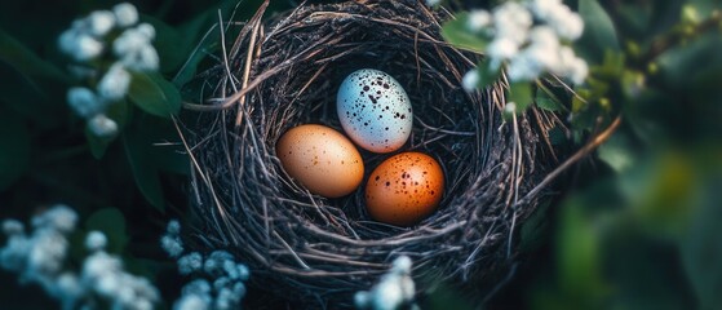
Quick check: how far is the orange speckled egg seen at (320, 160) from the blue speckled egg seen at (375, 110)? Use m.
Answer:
0.025 meters
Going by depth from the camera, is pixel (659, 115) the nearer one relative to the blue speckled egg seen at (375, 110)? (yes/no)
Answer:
yes
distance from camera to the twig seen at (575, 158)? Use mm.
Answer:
349 millimeters
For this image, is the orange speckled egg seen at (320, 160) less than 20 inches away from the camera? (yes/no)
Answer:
yes
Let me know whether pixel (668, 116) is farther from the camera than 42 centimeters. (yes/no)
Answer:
no
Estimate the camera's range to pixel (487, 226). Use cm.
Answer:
36.9 centimeters
